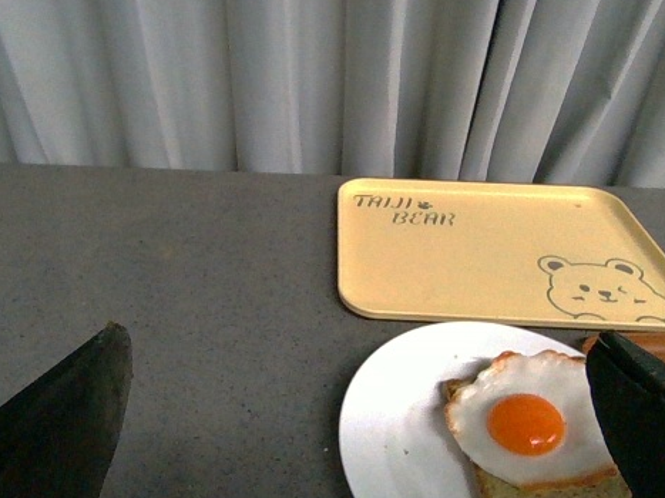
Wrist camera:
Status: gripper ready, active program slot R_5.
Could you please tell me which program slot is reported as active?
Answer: Slot R_5
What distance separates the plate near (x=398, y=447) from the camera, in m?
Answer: 0.366 m
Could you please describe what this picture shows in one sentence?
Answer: A white plate with a fried egg on bread sits on a dark grey surface near a yellow tray with a bear drawing, with grey curtains behind and dark gripper jaws at the sides.
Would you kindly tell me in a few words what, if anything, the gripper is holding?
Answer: Nothing, the jaws are open
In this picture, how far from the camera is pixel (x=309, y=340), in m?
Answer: 0.453 m
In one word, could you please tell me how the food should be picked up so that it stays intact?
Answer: Gently
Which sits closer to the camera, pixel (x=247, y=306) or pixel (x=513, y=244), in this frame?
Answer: Pixel (x=247, y=306)
